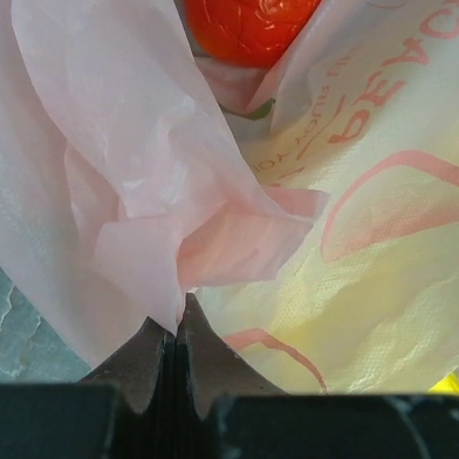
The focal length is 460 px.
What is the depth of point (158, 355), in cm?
9.5
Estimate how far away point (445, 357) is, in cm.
18.3
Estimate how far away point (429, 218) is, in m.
0.189
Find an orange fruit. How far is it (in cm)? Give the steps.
Location: (244, 25)
Opposite edges: (185, 6), (301, 29)
Span in the image = sqrt((301 - 185)**2 + (29 - 6)**2) = 118 px
Real span ~ 5.9 cm
Depth = focal length * real span / span in the image = 460 * 5.9 / 118 = 23.0 cm
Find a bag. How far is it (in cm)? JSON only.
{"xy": [130, 177], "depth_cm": 13.3}
